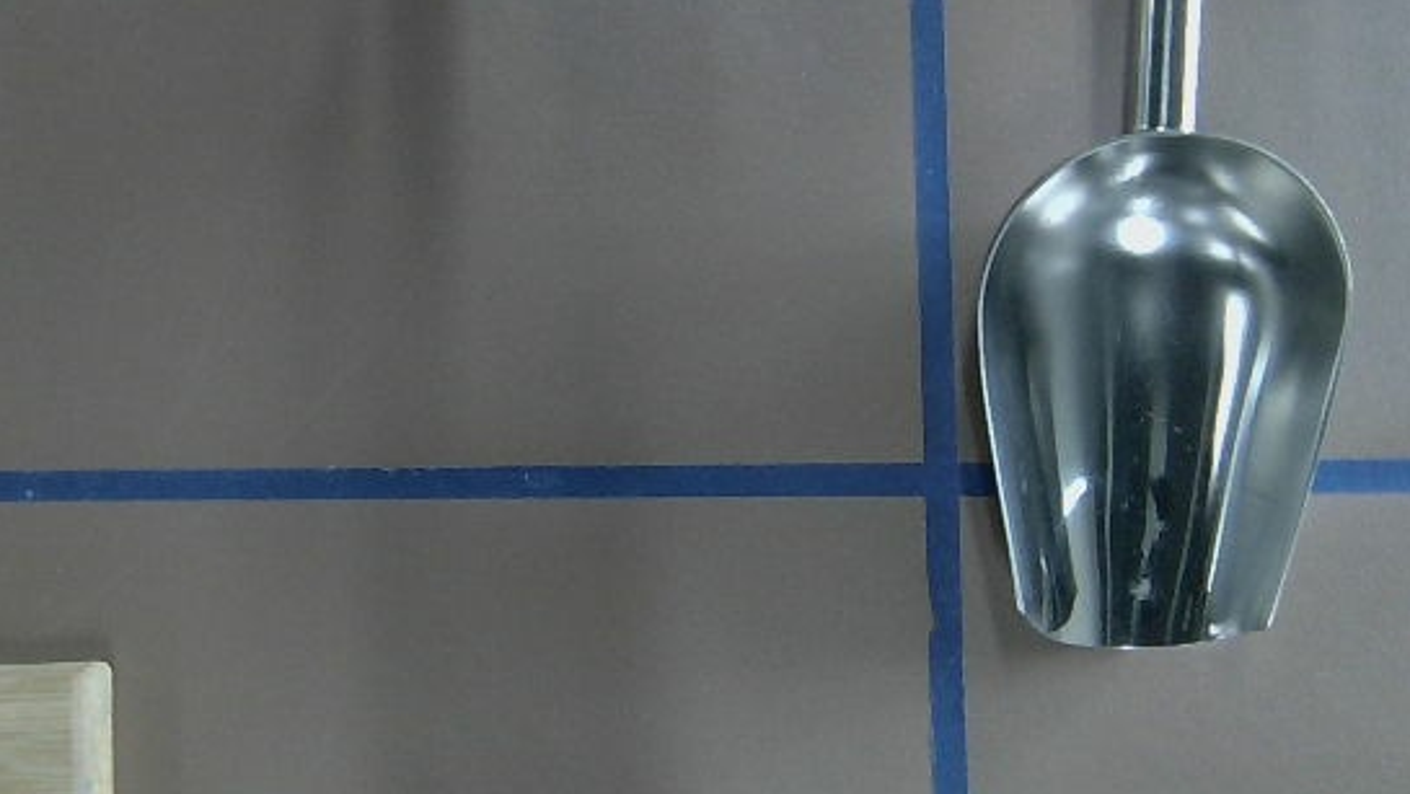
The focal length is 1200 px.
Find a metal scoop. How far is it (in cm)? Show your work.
Pixel: (1165, 394)
Edges: (1045, 175), (1338, 231)
Apparent size = √((1338 - 1045)² + (231 - 175)²) = 298 px
Actual size ≈ 7.7 cm
Depth = focal length × actual size / apparent size = 1200 × 7.7 / 298 = 31.0 cm
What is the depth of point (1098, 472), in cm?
33.4
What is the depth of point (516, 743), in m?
0.367
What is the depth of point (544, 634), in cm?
37.0
